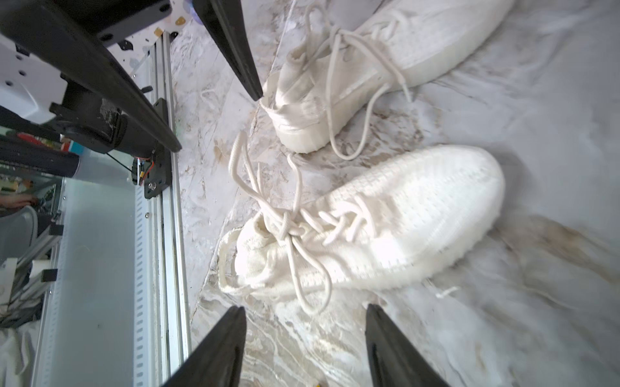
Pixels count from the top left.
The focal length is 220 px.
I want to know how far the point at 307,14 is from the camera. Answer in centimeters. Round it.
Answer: Looks like 29 centimeters.
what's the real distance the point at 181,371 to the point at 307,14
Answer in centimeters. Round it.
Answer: My estimate is 36 centimeters.
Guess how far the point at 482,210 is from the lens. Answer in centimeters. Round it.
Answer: Looks like 14 centimeters.
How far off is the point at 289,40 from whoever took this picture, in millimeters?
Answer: About 313 millimeters.
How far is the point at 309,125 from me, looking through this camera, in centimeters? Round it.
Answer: The point at 309,125 sits about 21 centimeters away.
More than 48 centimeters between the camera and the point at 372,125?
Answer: no
